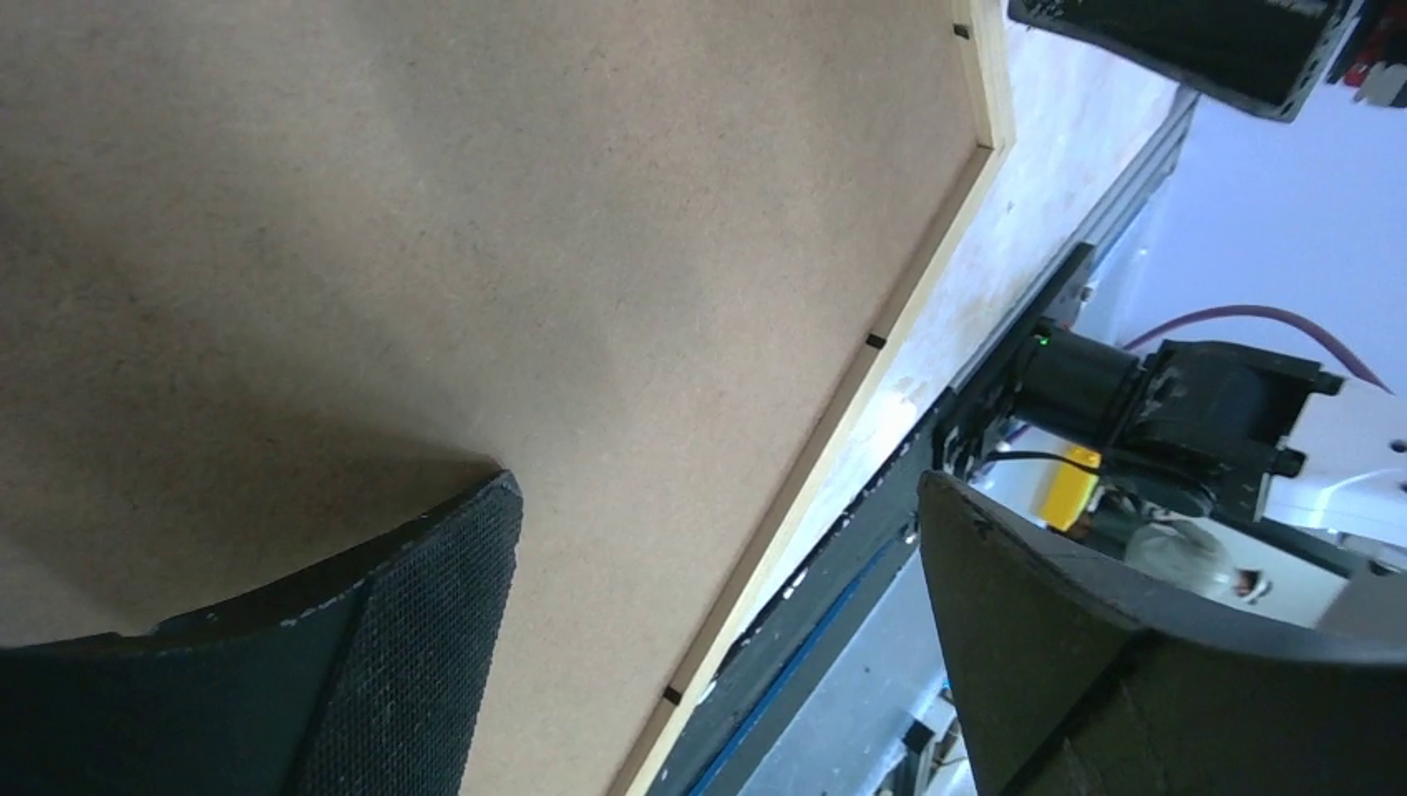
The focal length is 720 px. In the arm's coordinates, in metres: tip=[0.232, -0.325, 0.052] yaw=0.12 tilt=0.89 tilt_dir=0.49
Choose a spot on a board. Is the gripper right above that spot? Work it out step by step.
Board: pixel (427, 241)
Going straight down, the gripper lands at: (600, 424)
Offset right in the image ≈ -0.033 m
Offset up in the image ≈ 0.055 m
Image right, in the arm's axes = (cos(yaw), sin(yaw)) = (cos(0.12), sin(0.12)) = (0.993, 0.120)
Image up, in the arm's axes = (-sin(yaw), cos(yaw)) = (-0.120, 0.993)
Move = offset right × image right + offset up × image up = -0.033 × (0.993, 0.120) + 0.055 × (-0.120, 0.993) = (-0.039, 0.051) m
Goal = tip + move = (0.232, -0.325) + (-0.039, 0.051) = (0.193, -0.274) m
Length of the move = √((-0.039)² + 0.051²) = 0.064 m
Lined up (within 0.02 m)? 0.064 ≥ 0.02, so no
